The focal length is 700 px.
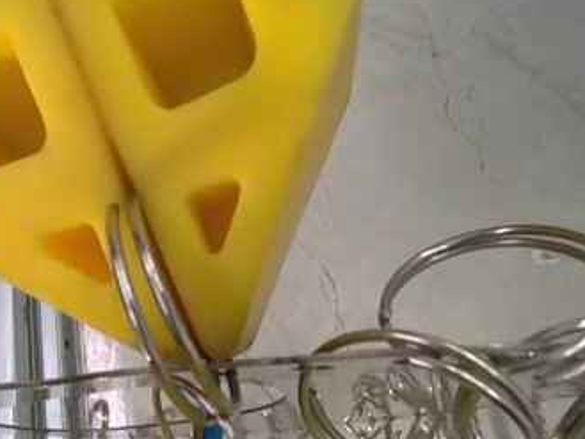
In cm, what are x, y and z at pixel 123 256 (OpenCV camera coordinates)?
(-1.5, 0.3, 5.9)

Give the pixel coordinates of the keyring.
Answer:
[141,295]

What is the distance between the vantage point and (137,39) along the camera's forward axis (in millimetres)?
59

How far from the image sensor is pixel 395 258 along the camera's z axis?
24.8cm

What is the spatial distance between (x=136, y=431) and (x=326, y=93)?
0.649ft

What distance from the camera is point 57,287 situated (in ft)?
0.204

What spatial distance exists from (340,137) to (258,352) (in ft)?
0.287

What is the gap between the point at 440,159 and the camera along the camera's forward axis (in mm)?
262

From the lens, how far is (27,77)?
2.18 inches

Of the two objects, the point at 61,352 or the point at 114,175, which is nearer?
the point at 114,175

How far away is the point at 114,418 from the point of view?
0.235 meters

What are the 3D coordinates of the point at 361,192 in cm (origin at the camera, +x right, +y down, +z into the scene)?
(2.4, -0.9, 26.0)

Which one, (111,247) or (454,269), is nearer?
(111,247)

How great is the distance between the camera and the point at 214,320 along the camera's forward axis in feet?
0.218

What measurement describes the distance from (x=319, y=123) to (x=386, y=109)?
0.216m

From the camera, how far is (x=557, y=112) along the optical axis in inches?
10.44

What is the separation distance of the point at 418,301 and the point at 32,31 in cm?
20.2
